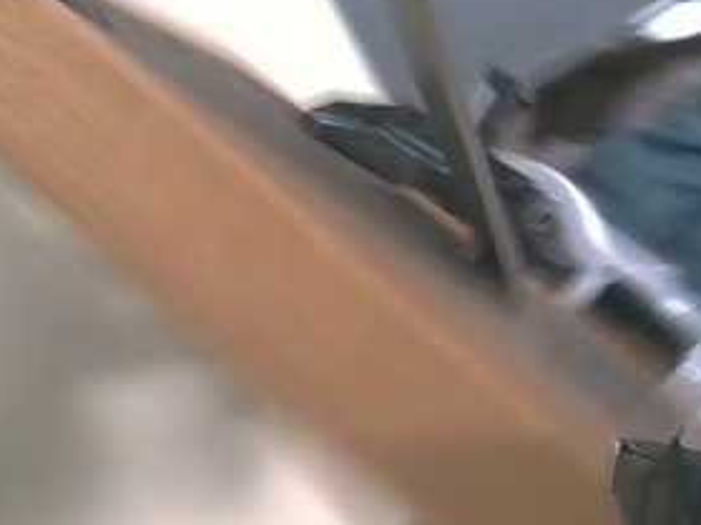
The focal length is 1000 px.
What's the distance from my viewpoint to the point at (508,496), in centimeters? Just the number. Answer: 10.3
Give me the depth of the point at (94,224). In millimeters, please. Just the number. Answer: 116
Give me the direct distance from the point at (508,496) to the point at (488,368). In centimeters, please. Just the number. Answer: 1.3
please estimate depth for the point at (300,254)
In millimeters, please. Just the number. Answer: 111
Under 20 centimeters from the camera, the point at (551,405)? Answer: Yep
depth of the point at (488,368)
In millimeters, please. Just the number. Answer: 106
